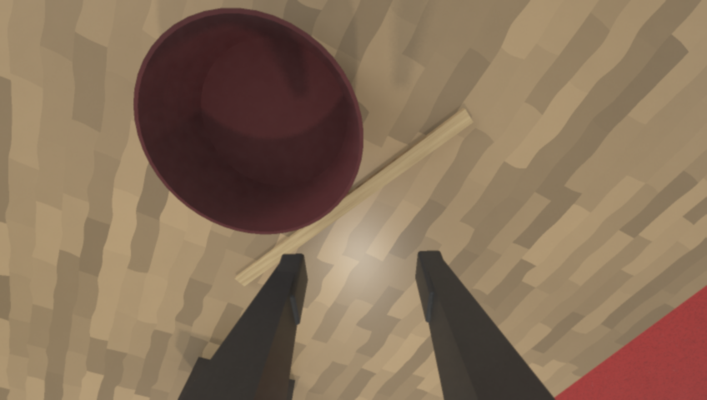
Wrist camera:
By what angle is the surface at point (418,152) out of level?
~0°

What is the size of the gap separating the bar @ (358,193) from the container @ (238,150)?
~1.8 cm

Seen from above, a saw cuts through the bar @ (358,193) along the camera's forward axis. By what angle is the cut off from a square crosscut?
~39°

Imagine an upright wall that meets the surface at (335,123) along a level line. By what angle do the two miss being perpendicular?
~0°

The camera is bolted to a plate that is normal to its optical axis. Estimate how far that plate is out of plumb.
~64°

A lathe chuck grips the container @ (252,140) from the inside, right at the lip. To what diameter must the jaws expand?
~8.5 cm

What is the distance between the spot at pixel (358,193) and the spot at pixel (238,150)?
~7.0 cm

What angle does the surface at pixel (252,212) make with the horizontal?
~85°

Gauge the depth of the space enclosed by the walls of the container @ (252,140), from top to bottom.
~4.0 cm

